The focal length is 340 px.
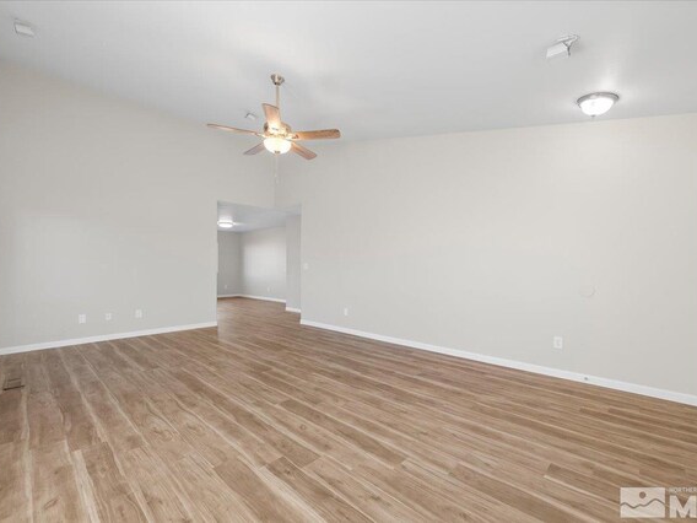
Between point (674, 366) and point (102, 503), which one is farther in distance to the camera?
point (674, 366)

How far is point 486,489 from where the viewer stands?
180 cm

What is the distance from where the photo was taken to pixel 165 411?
2706mm

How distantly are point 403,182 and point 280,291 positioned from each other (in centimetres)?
644

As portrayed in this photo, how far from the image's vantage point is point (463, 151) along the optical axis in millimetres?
4266

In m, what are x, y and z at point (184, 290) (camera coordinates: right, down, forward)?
(-2.78, 0.49, 5.79)

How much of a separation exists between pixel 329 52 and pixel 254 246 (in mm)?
9157

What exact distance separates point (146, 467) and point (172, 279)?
164 inches

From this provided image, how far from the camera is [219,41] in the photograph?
9.69 ft

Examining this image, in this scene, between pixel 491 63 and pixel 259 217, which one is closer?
pixel 491 63

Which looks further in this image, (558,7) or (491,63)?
(491,63)

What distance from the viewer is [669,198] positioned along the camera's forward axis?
3.05 metres

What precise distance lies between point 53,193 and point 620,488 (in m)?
6.47

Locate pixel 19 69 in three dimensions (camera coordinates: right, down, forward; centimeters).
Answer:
(-411, -240, 428)

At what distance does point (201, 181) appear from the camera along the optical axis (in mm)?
5900

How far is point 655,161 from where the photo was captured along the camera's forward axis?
3.10 m

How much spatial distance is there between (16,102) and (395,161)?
4920 mm

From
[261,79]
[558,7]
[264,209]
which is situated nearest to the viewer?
[558,7]

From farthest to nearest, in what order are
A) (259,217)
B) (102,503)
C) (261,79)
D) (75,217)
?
(259,217)
(75,217)
(261,79)
(102,503)

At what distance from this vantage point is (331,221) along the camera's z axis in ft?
19.2

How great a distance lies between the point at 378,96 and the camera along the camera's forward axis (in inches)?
141

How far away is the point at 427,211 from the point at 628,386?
9.37 feet

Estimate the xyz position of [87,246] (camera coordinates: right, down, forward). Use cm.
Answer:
(-369, -22, 485)
